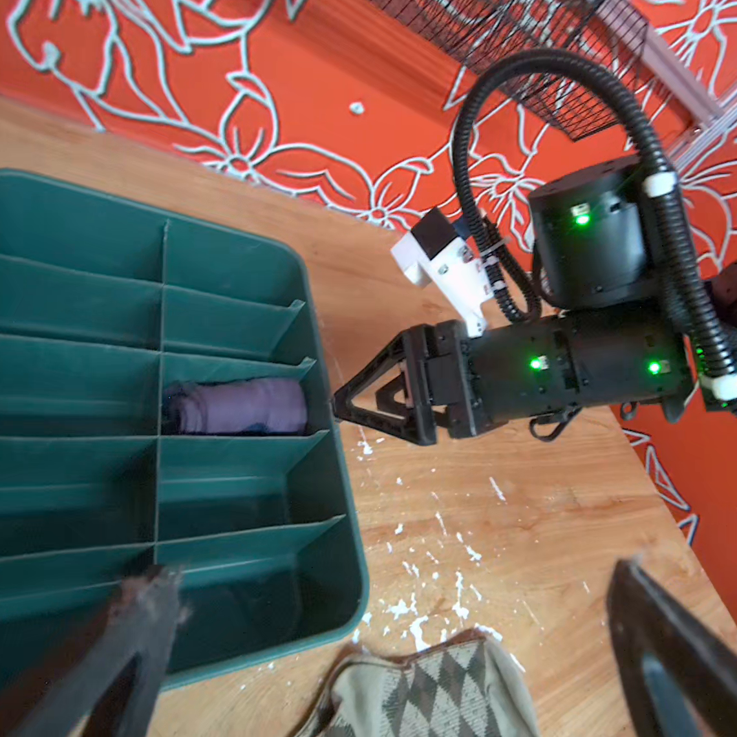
> How far must the fingertips go to be at the dark green divided tray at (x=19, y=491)? Answer in a sentence.
Distance from the claw tips to the dark green divided tray is estimated at 0.283 m.
